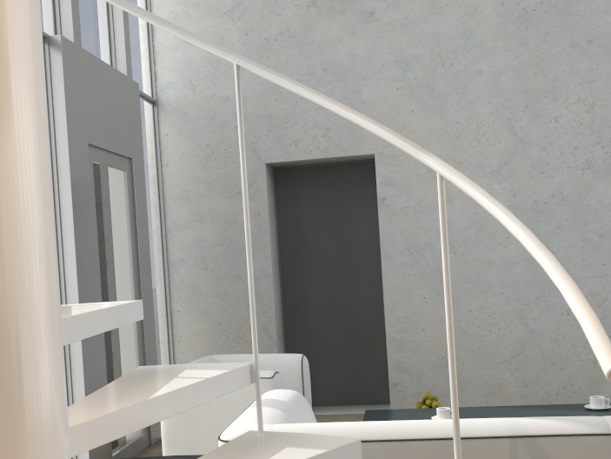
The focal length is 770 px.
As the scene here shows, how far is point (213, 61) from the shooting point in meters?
6.49

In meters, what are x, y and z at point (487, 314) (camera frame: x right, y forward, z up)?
(1.44, 6.15, -0.67)

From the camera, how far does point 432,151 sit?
6241 millimetres

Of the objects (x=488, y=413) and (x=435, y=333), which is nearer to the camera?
(x=488, y=413)

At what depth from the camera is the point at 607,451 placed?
2444 mm

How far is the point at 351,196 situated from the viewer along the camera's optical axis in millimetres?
6663

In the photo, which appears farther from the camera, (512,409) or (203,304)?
(203,304)

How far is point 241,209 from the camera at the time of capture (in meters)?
6.42

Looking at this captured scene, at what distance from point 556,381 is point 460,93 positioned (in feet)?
7.82

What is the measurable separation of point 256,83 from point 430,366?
107 inches

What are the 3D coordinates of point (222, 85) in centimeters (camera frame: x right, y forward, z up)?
(-69, 648, 120)

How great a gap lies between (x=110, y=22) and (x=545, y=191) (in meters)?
3.54

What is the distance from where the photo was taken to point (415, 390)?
6198 mm

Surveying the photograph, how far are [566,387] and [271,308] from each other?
7.89 feet

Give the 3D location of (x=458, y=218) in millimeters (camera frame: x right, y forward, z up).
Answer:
(1213, 6198, 83)

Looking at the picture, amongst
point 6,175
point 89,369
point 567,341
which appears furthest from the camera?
point 567,341

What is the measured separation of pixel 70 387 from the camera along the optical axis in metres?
4.46

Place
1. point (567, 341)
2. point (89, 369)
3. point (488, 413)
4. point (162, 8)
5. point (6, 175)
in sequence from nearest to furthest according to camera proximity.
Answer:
1. point (6, 175)
2. point (488, 413)
3. point (89, 369)
4. point (567, 341)
5. point (162, 8)

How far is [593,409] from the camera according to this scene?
4.10m

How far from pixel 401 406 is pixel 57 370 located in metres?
5.21

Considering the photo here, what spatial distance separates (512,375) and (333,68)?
284cm

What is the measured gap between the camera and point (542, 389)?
6077mm
